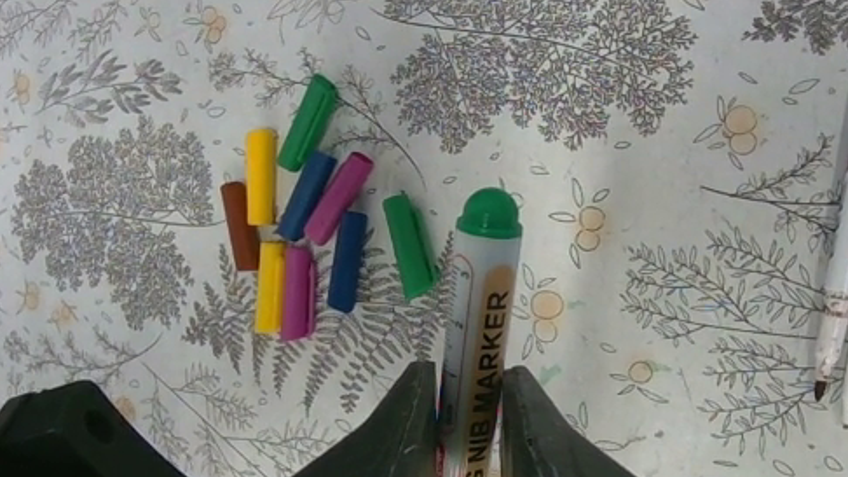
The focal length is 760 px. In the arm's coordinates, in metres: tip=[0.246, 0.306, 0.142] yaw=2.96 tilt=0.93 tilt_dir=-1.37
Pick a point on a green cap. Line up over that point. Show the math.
Green cap: pixel (321, 98)
Where the gripper would land: (470, 384)
Error right in the picture ≈ -0.134 m
Error up in the picture ≈ 0.092 m
Picture right, in the arm's axes = (cos(yaw), sin(yaw)) = (cos(2.96), sin(2.96)) = (-0.984, 0.181)
Picture up, in the arm's axes = (-sin(yaw), cos(yaw)) = (-0.181, -0.984)
Move = error right × picture right + error up × picture up = -0.134 × (-0.984, 0.181) + 0.092 × (-0.181, -0.984) = (0.115, -0.115) m
New position = tip + move = (0.246, 0.306) + (0.115, -0.115) = (0.361, 0.191) m
Length of the move = √(0.115² + (-0.115)²) = 0.163 m
Lined up before moving (within 0.02 m)? 0.163 ≥ 0.02, so no
